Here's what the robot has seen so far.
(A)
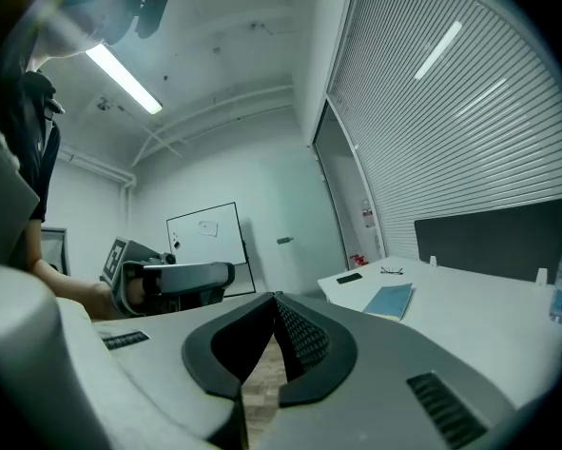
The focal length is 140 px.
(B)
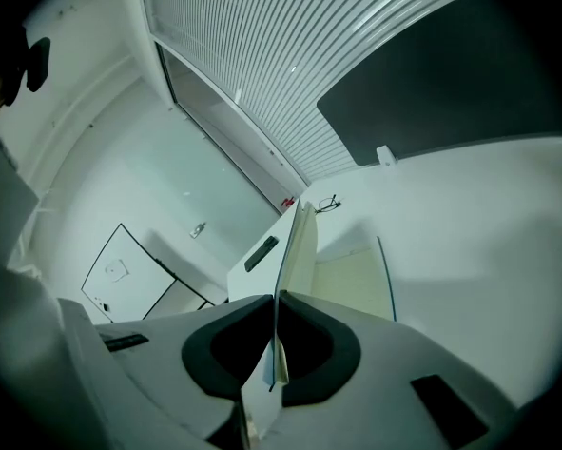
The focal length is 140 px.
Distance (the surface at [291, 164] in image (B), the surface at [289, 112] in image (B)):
0.27m
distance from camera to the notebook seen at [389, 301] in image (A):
0.45m
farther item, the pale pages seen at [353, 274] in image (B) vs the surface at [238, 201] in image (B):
The surface at [238, 201] in image (B)
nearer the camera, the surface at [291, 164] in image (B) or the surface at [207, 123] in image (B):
The surface at [291, 164] in image (B)
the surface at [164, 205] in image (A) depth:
2.25m
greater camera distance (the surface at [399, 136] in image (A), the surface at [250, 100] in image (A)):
The surface at [250, 100] in image (A)
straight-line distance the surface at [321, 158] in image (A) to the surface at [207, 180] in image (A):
1.94m
